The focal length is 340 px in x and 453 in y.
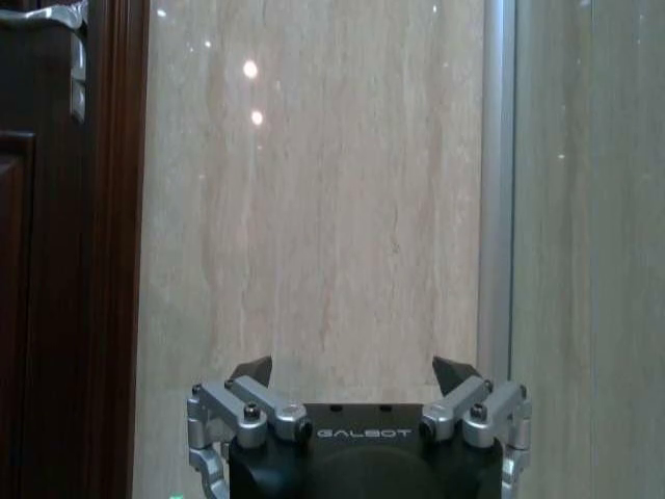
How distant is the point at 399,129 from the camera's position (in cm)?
51.0

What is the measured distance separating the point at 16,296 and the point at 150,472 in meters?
0.291

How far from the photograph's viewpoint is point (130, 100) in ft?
1.357

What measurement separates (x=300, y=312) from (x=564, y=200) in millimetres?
448

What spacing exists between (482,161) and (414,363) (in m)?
0.263

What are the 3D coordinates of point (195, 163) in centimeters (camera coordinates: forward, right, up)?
(44.7, -19.1, 9.0)

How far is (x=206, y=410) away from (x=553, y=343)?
56.8 centimetres

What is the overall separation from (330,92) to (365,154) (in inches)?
3.32

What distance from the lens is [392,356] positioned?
0.494 m

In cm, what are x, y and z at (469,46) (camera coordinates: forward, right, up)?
(53.9, 21.3, 25.1)

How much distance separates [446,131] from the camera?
0.526 m

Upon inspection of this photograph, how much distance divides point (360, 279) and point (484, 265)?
0.646ft

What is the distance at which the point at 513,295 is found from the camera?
1.614 ft

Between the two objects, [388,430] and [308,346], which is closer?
[388,430]

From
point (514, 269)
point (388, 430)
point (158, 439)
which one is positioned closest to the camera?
point (388, 430)

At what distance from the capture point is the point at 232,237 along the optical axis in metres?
0.453

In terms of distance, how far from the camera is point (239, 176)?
1.502 feet

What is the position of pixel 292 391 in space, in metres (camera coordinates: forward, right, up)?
(0.465, -0.063, -0.144)

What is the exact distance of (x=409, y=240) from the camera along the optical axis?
50.7cm

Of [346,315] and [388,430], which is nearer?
[388,430]

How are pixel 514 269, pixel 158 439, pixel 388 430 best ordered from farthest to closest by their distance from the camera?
pixel 514 269
pixel 158 439
pixel 388 430

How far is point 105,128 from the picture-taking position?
0.409 meters

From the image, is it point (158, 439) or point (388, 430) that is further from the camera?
point (158, 439)
